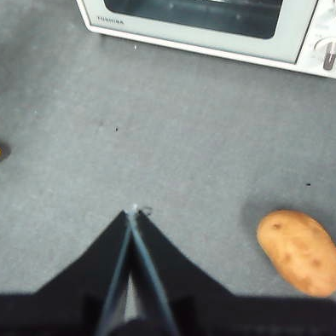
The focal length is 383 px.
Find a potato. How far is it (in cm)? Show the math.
Location: (300, 251)
Edge pixels: (276, 270), (328, 233)
Span in the image = sqrt((328 - 276)^2 + (270 - 233)^2) = 64 px
Physical span ≈ 6.3 cm
Distance from the camera = focal length * physical span / span in the image = 383 * 6.3 / 64 = 37.7 cm
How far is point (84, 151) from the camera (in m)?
0.517
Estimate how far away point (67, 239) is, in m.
0.470
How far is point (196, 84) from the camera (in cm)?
53.7
